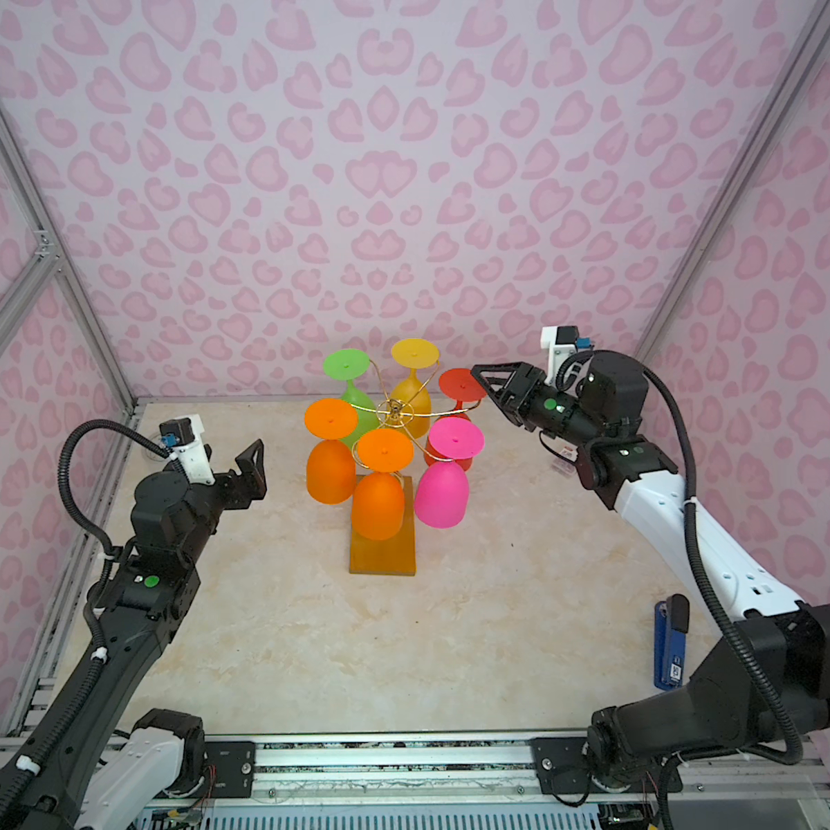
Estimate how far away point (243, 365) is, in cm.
119.0
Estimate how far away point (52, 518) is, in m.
0.993
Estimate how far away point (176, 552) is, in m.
0.565
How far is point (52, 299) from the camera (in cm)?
97.5
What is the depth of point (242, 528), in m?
1.011
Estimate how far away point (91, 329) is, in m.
1.077
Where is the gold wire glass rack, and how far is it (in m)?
(367, 557), 0.947 m
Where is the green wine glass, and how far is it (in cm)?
(349, 364), 82.3 cm
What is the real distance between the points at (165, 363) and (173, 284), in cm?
21.3
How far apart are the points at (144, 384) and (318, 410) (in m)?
0.679
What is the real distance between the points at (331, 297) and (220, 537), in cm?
53.0
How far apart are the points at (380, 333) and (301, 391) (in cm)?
24.8
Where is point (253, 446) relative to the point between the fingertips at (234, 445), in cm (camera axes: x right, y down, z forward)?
3.6, 0.2, -4.8
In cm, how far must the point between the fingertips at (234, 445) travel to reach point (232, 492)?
10.7
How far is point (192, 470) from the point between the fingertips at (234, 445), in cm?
11.4
